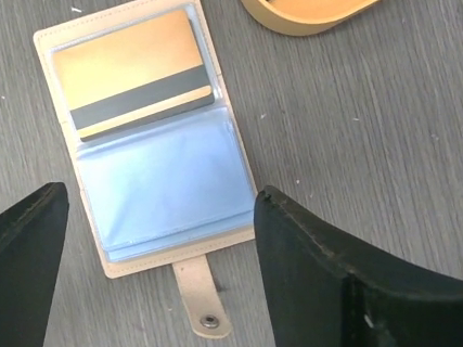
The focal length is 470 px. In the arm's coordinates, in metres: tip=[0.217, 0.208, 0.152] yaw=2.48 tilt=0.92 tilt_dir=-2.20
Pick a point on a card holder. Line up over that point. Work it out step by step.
Card holder: pixel (129, 61)
Where the gripper would land: (168, 177)
Error right in the picture: about -0.023 m
Error up in the picture: about 0.071 m
Picture right, in the arm's axes = (cos(yaw), sin(yaw)) = (cos(2.48), sin(2.48)) = (-0.789, 0.614)
Picture up, in the arm's axes = (-sin(yaw), cos(yaw)) = (-0.614, -0.789)
Move = error right * picture right + error up * picture up = -0.023 * (-0.789, 0.614) + 0.071 * (-0.614, -0.789) = (-0.025, -0.070) m
Target = tip + move = (0.217, 0.208) + (-0.025, -0.070) = (0.192, 0.138) m
Distance to move = sqrt((-0.025)^2 + (-0.070)^2) = 0.074 m
Lined up before moving (within 0.02 m)? 0.074 >= 0.02, so no
